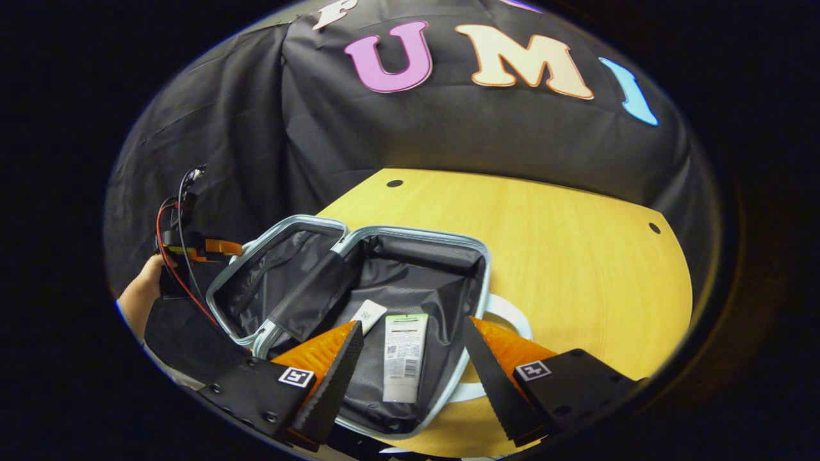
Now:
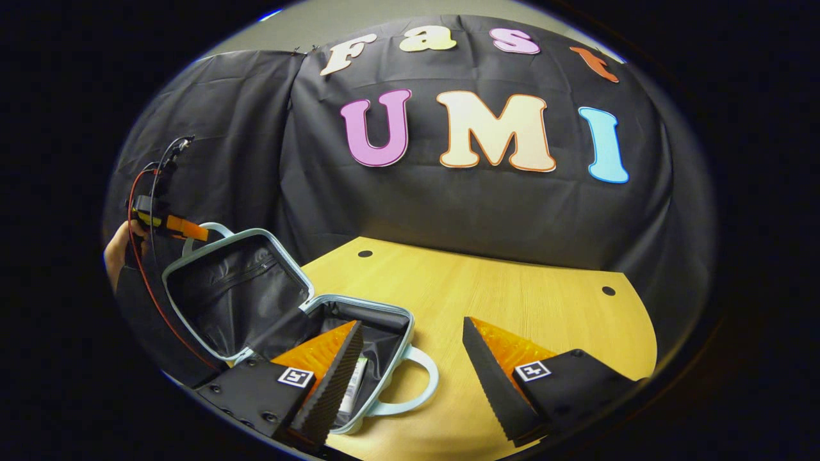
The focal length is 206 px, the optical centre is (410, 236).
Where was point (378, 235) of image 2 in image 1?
[405, 164]
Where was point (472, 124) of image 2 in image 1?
[500, 50]
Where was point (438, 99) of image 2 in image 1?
[457, 30]
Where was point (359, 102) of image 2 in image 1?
[365, 38]
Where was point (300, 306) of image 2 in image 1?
[334, 247]
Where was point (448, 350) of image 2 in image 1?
[524, 289]
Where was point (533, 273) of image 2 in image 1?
[581, 201]
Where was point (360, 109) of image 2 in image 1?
[369, 43]
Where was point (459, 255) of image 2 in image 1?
[502, 180]
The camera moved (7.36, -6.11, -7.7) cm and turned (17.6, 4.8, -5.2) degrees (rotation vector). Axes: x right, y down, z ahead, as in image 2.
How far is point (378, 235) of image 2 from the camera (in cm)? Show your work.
Same point in image 1: (405, 164)
Lens distortion: too large to triangulate
Depth ≈ 81.7 cm
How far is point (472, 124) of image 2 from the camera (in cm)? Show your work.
Same point in image 1: (500, 50)
Lens distortion: too large to triangulate
Depth ≈ 54.0 cm
